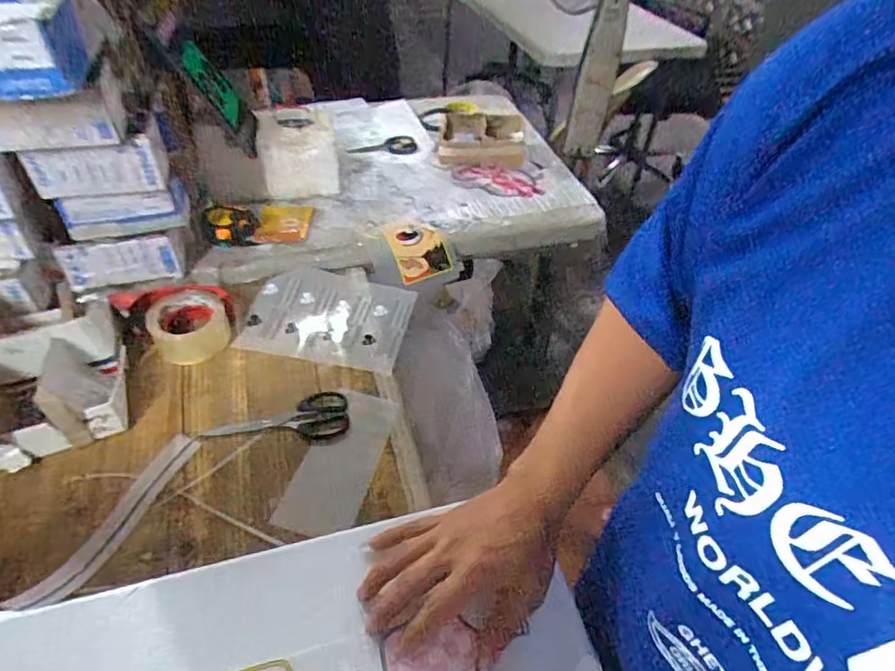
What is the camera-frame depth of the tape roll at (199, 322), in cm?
77.3
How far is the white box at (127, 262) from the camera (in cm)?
80.6
